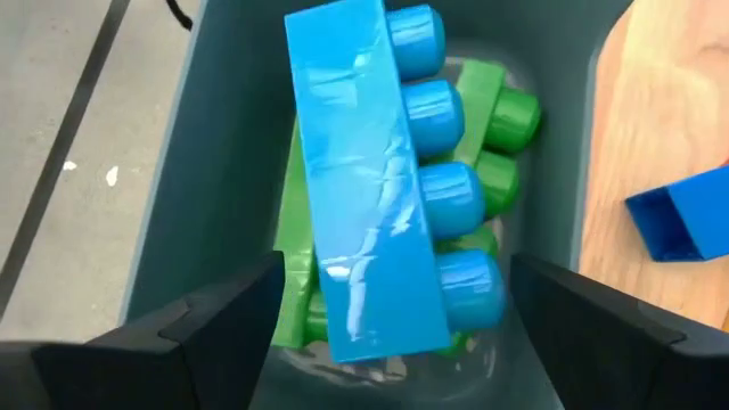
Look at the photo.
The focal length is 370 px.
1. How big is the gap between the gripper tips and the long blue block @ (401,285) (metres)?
About 0.005 meters.
